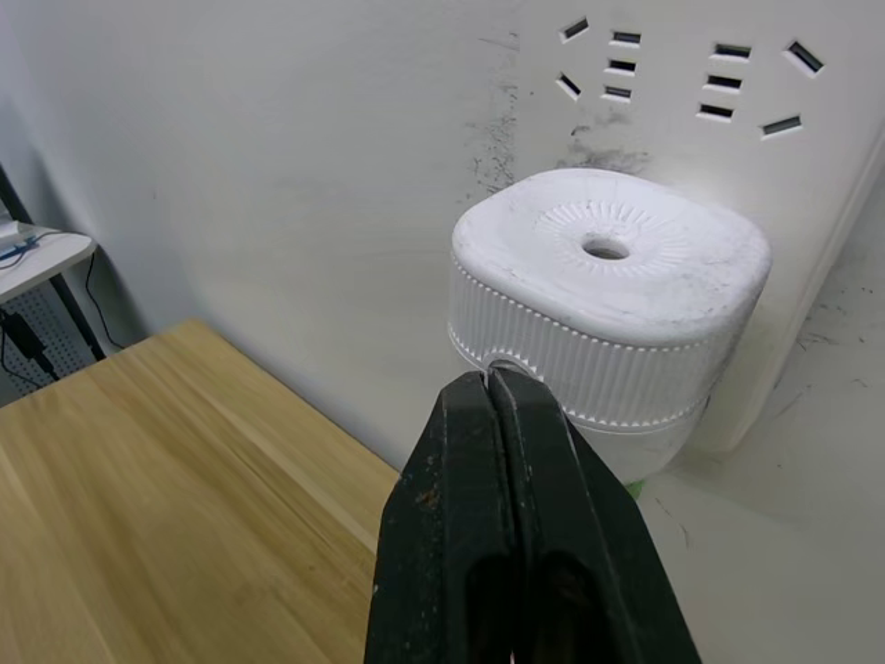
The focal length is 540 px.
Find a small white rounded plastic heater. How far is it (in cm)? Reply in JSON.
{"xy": [610, 284], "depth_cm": 9.4}
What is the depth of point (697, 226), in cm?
11.1
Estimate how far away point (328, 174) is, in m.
0.276
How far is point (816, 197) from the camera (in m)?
0.112
